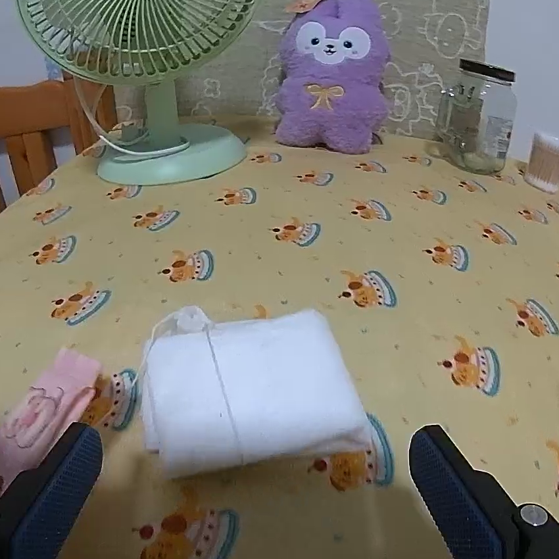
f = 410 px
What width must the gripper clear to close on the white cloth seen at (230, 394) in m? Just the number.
0.086
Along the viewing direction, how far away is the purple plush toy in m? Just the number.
0.394
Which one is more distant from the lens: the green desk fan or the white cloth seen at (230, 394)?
green desk fan
